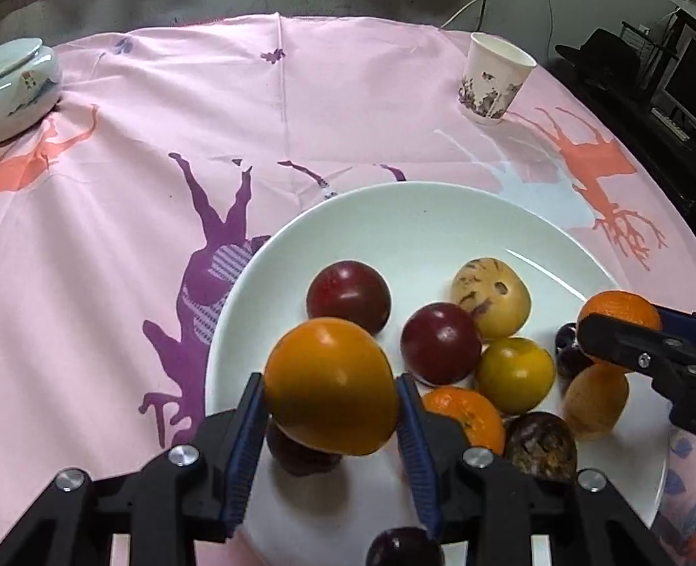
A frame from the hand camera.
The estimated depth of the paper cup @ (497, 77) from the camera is 31.9 cm.
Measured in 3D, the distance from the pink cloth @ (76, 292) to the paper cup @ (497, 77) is 38.8 cm.
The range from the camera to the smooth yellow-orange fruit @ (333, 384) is 9.9 cm.
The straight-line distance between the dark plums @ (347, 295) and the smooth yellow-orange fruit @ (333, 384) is 7.9 cm.
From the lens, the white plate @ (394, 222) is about 23.1 cm away.
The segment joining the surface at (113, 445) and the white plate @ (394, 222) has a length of 19.6 cm.
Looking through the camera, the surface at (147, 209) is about 23.8 cm away.
